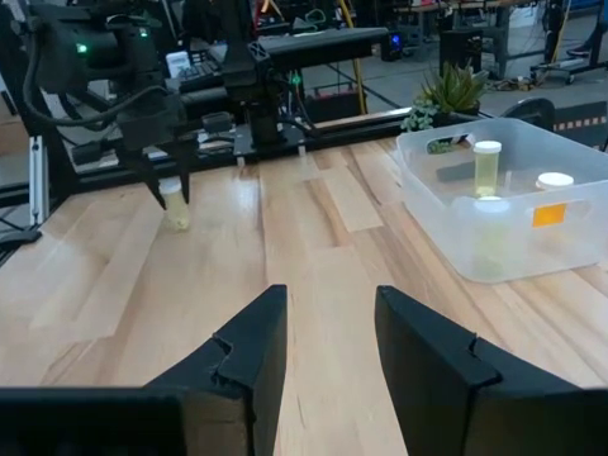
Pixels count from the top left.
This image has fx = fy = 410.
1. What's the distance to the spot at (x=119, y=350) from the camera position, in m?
0.338 metres
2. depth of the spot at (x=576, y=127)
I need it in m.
3.118 metres
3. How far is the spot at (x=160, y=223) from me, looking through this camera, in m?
0.556 metres
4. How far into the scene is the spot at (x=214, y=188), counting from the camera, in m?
0.643 metres
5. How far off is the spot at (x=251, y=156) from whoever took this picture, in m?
0.719 metres
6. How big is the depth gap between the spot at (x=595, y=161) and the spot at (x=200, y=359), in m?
0.287 metres
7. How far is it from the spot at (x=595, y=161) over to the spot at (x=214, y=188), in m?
0.486 metres
